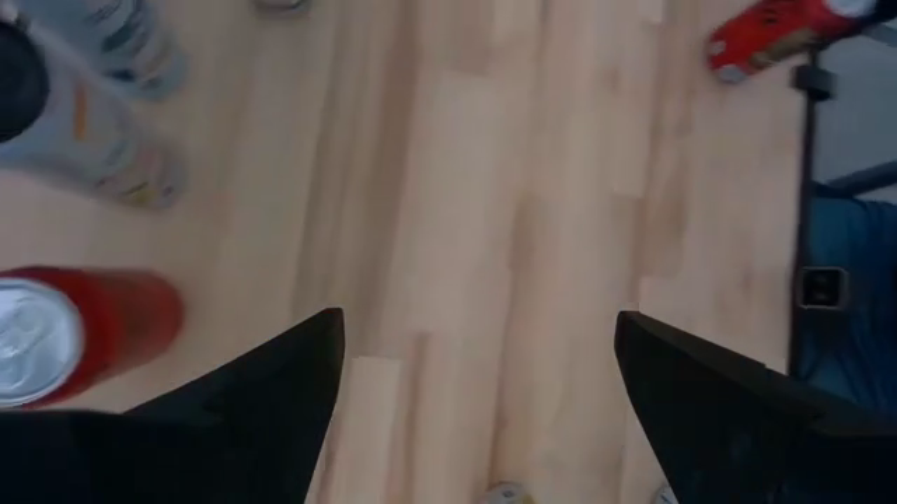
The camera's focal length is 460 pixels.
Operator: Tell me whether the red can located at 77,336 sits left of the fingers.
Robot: Yes.
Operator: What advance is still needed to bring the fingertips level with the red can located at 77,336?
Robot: It's 7.3 cm.
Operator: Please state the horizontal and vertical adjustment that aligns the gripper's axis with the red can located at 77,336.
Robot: Move 17.2 cm left and 4.4 cm down.
